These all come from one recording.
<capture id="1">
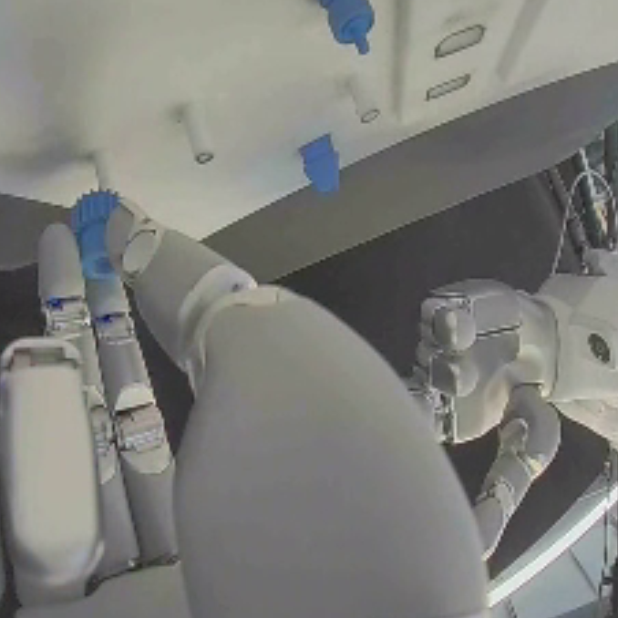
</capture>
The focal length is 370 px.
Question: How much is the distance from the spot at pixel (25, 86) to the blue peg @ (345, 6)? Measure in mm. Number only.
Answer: 98

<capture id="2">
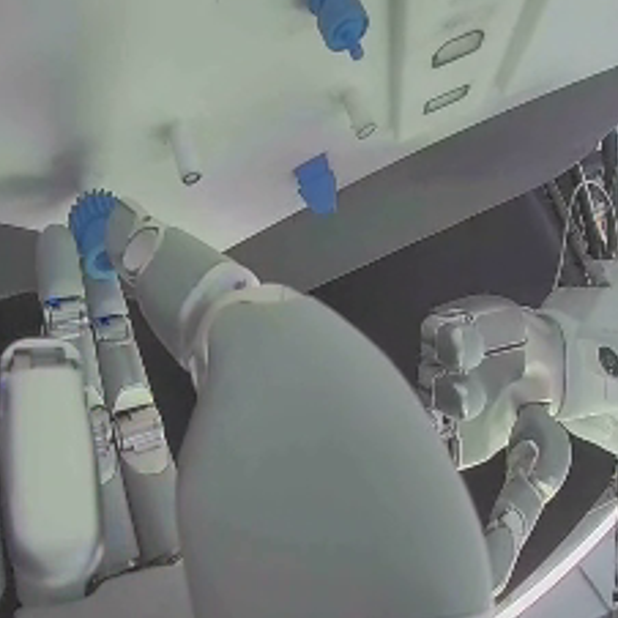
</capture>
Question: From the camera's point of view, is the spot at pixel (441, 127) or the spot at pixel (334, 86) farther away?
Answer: spot at pixel (441, 127)

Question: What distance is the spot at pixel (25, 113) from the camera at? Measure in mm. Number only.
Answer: 80

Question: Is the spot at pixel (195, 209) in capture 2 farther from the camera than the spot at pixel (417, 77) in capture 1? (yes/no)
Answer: yes

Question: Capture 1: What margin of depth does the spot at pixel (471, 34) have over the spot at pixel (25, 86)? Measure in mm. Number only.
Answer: 62

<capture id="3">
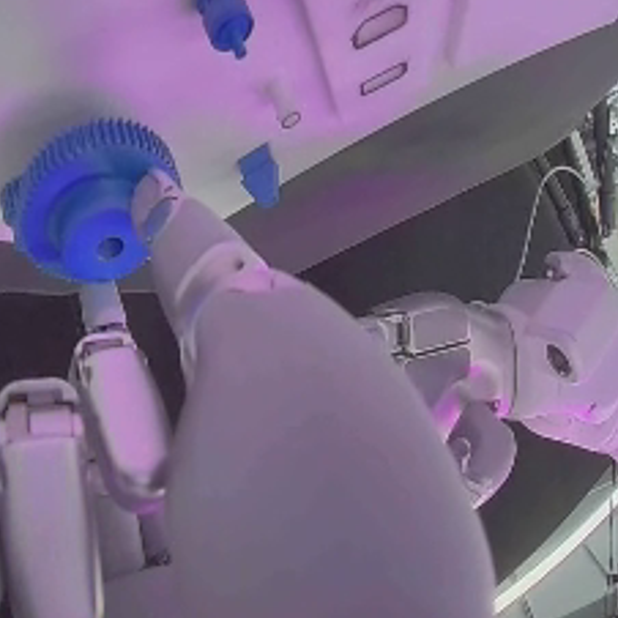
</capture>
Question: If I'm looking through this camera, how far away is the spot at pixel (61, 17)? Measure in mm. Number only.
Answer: 72

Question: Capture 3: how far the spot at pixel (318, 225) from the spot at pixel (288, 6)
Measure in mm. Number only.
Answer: 301

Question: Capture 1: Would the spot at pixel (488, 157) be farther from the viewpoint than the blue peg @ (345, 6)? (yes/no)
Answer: yes

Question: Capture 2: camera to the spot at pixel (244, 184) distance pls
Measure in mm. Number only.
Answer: 197

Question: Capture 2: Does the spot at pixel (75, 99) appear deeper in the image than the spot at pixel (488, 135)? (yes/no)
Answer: no

